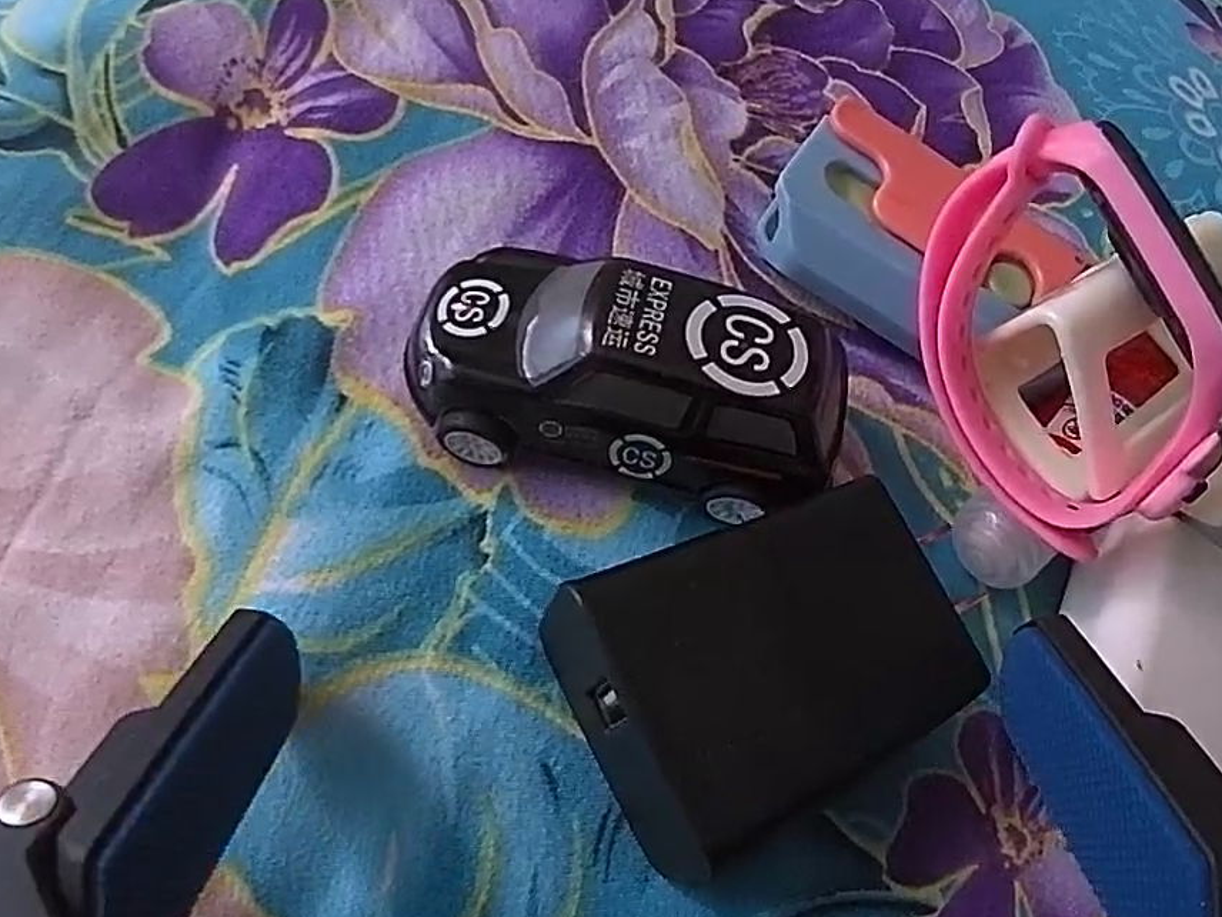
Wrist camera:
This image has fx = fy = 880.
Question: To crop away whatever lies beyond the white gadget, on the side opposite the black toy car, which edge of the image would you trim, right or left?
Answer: Right.

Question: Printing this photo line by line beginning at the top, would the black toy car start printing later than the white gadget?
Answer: No.

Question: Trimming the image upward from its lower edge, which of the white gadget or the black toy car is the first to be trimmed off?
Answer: The white gadget.

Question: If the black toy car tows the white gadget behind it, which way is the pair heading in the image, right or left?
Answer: Left.

